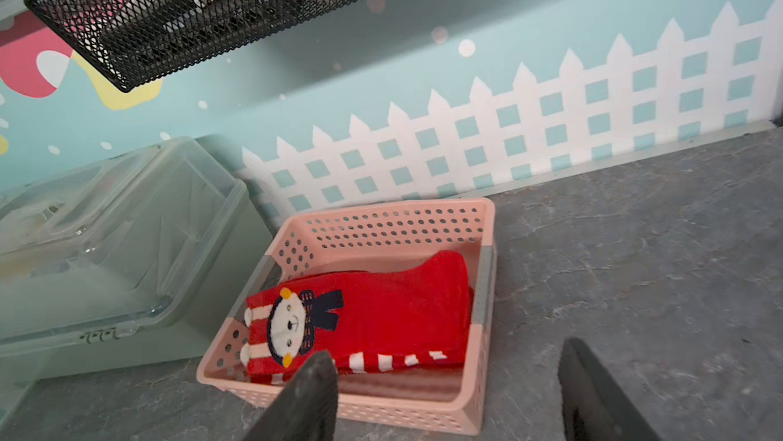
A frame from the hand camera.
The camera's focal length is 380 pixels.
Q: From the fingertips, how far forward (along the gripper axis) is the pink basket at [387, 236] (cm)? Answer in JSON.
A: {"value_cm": 36.6}
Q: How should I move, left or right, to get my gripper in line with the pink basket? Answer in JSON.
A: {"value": "left"}
